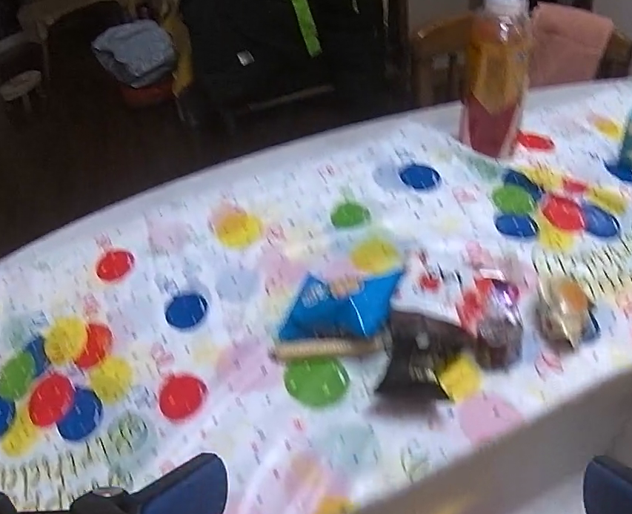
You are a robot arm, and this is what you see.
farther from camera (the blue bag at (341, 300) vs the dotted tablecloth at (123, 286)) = dotted tablecloth
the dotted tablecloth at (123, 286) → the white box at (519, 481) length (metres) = 0.38
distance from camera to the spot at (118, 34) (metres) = 2.36
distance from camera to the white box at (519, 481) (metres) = 0.27
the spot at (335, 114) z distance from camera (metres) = 2.15
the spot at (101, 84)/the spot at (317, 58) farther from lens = spot at (101, 84)
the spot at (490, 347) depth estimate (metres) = 0.38
